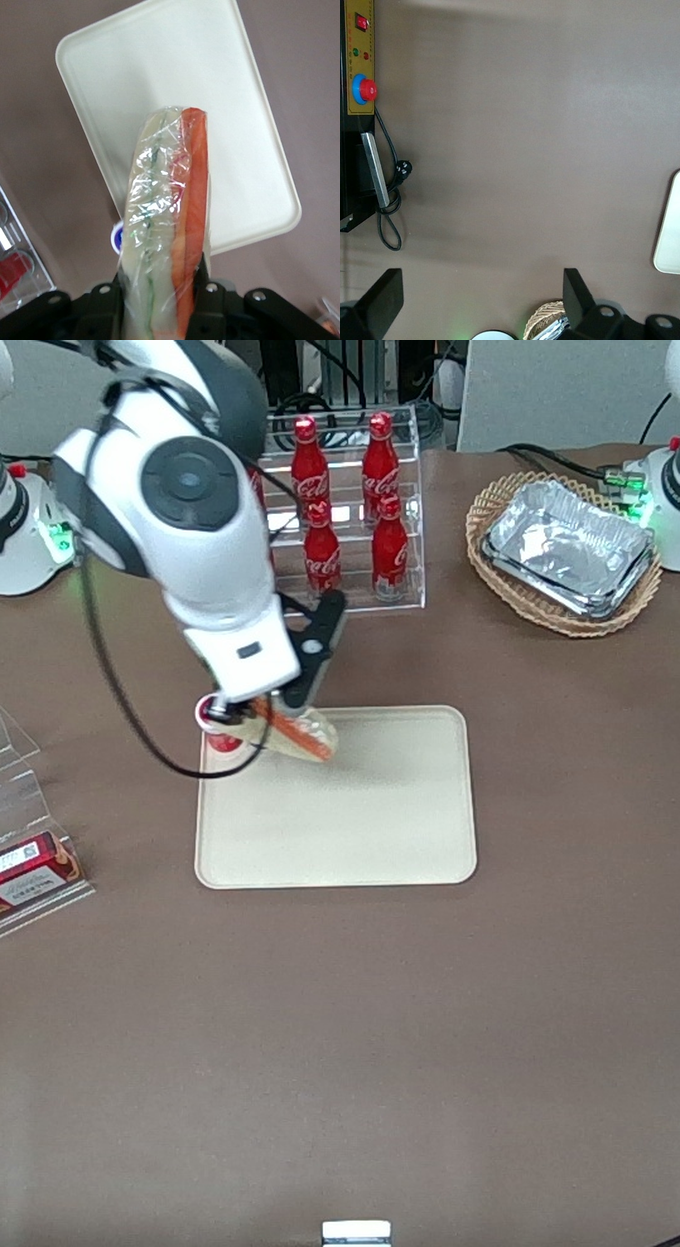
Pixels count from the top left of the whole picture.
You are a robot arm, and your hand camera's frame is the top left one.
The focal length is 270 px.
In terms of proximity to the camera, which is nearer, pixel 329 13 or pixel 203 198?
pixel 203 198

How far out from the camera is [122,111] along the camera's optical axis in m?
0.416

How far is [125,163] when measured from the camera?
430 millimetres

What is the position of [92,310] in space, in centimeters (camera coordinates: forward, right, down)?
(9.7, -2.7, 5.0)

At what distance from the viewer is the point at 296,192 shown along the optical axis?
407 millimetres

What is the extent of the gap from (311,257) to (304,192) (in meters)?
0.110

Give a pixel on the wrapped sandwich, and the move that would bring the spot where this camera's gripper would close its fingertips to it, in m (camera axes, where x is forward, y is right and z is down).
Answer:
(166, 219), offset (-0.026, 0.000, -0.030)

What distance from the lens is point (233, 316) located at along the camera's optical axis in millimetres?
94

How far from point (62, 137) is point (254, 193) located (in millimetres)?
311

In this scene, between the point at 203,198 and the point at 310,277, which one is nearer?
the point at 203,198

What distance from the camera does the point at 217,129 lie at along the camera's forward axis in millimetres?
404

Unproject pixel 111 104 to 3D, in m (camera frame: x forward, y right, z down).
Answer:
(0.416, -0.088, -0.099)

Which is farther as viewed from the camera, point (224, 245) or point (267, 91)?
point (224, 245)

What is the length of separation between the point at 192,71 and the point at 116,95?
118mm

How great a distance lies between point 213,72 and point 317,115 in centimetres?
16.4

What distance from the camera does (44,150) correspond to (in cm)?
44.3

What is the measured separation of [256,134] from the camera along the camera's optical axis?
399 millimetres

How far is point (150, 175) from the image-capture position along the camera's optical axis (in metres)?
0.138
